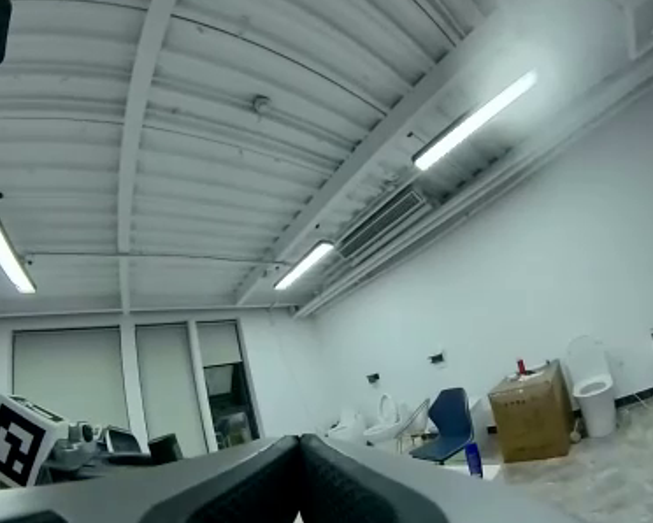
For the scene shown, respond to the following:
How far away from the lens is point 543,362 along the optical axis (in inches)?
87.16

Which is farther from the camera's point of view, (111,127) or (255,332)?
(255,332)

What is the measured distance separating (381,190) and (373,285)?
163.7 cm

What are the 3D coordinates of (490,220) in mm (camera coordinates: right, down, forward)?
(1886, -525, 2886)

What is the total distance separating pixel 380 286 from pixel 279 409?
2.473 m

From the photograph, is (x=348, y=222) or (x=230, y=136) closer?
(x=230, y=136)

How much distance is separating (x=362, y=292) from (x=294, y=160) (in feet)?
8.381

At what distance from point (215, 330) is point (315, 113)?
344.6 centimetres

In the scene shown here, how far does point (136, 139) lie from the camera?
136.0cm

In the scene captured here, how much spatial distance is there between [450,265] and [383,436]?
227.0cm

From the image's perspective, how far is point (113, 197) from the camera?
1.794 metres

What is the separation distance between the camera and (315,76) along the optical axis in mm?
1606

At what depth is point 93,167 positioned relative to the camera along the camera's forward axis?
1508mm

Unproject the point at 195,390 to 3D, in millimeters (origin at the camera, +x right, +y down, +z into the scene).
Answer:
(-1851, 1775, 3189)

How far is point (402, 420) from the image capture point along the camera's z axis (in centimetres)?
300.4

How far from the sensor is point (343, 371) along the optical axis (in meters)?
4.258

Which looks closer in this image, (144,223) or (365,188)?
(144,223)

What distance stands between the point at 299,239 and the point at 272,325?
2.193 m

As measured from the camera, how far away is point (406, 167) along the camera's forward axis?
2.646 metres

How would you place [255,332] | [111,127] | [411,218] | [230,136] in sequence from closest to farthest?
[111,127] → [230,136] → [411,218] → [255,332]

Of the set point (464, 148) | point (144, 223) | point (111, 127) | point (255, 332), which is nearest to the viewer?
point (111, 127)

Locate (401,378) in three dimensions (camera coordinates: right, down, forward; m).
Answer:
(1.073, 1.606, 3.438)

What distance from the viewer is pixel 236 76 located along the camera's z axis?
1442mm
